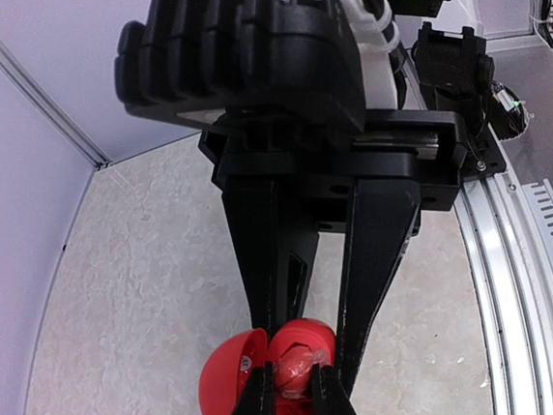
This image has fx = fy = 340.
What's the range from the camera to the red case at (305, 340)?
0.098 meters
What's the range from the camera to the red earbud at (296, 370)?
0.090 meters
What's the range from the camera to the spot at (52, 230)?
0.639 meters
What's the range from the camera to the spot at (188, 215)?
0.519 meters
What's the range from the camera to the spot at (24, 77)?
0.576 meters
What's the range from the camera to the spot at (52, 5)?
0.465 meters
